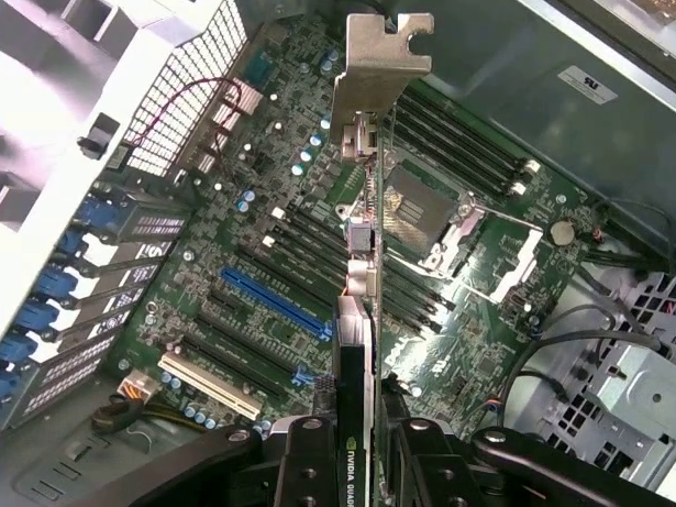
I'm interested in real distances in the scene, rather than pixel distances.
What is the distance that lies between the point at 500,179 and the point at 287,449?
0.300 meters

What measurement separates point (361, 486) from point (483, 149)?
0.281 meters

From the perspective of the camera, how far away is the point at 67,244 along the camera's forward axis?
217 mm

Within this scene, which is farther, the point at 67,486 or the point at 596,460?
the point at 596,460

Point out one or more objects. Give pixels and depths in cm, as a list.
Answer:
- motherboard (263, 254): 33.8 cm
- gpu (362, 320): 14.4 cm

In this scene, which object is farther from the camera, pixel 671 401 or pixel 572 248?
pixel 572 248

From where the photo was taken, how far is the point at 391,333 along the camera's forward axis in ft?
1.136

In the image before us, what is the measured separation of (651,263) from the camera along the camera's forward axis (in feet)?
1.188

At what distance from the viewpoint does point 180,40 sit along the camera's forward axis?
0.188 meters

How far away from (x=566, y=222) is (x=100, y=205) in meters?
0.329

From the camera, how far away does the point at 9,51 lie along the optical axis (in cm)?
30.9

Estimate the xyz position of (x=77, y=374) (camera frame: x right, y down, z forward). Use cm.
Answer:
(-17.8, 8.3, 29.3)

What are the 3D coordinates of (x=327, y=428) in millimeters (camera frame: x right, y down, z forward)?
(-3, 42, 104)

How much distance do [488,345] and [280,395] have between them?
0.564ft

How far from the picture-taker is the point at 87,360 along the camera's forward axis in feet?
0.969

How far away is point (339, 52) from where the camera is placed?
33.4cm

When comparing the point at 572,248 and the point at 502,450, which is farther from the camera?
the point at 572,248

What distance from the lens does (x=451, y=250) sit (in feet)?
1.099
